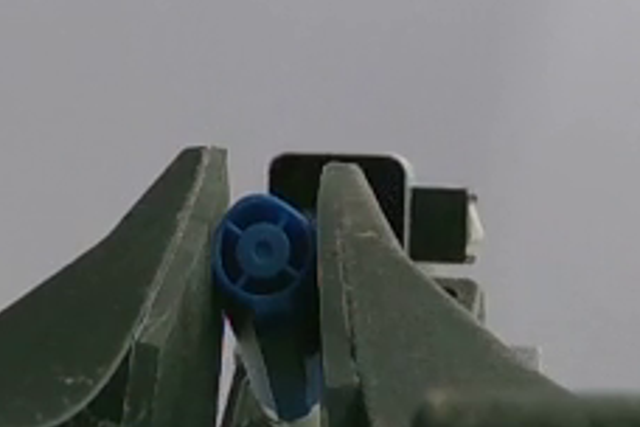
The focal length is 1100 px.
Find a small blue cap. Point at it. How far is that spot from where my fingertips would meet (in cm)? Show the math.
Where the fingertips would meet: at (260, 191), depth ≈ 14.9 cm
Small blue cap: at (259, 242), depth ≈ 12.8 cm
Ahead = object depth - fingertip depth = 12.8 - 14.9 = -2.1 cm
Right of the fingertips ≈ 0.1 cm
Down from the fingertips ≈ 0.3 cm
Total distance = √(ahead² + right² + down²) = √((-2.1)² + 0.1² + 0.3²) = 2.1 cm
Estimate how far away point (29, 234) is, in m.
0.890
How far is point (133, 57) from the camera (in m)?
0.920
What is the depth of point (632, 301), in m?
0.786
